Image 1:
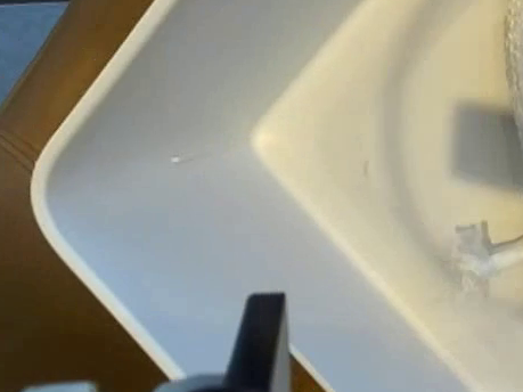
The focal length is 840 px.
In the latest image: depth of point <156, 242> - 35.5cm
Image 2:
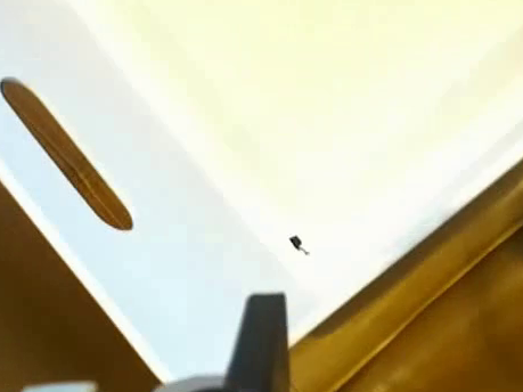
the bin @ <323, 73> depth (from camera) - 49.6cm
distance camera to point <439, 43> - 47.1cm
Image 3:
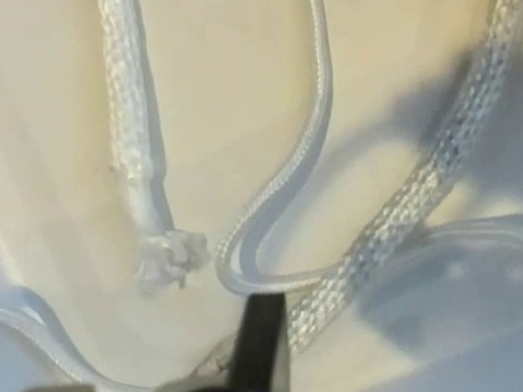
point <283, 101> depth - 31.9cm
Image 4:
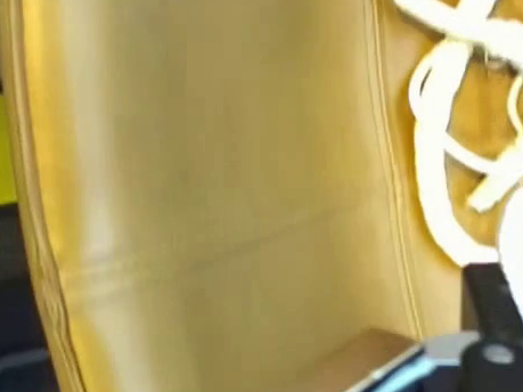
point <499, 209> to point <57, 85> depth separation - 21.8cm
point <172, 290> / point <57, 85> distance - 8.3cm
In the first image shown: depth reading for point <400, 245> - 41.6cm
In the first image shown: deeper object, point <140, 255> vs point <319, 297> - point <319, 297>
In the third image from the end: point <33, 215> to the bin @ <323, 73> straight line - 19.2cm
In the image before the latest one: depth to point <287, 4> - 31.4cm
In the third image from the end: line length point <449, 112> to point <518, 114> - 4.0cm
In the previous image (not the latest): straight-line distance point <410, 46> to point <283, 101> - 5.2cm
